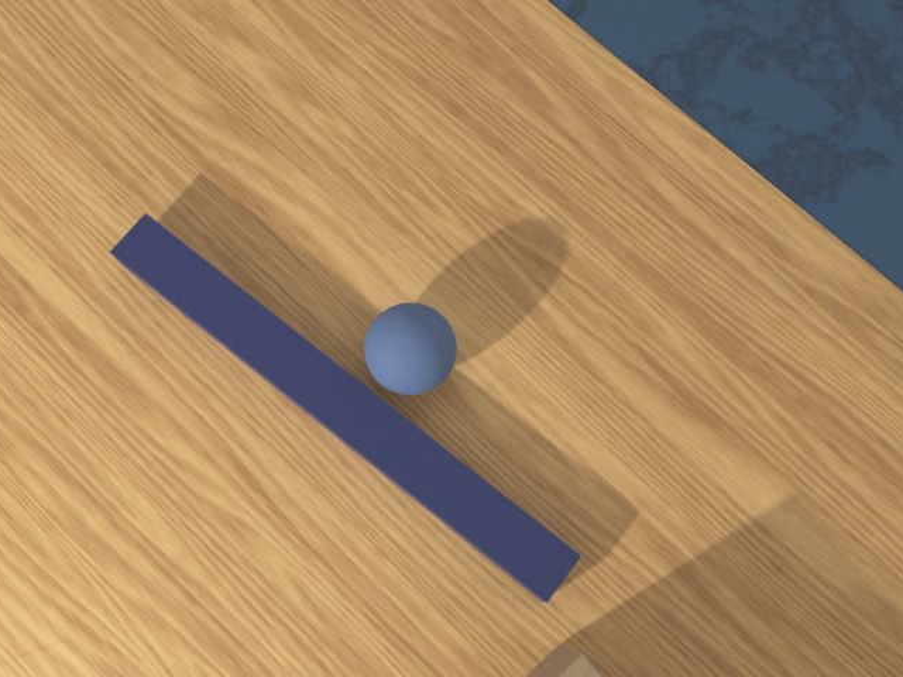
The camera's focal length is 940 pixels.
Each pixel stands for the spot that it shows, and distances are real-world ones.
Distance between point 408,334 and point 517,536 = 10.2 cm
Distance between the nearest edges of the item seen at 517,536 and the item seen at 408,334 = 0.5 cm
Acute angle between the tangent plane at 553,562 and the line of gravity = 90°
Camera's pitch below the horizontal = 76°
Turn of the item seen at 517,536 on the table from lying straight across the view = 38°
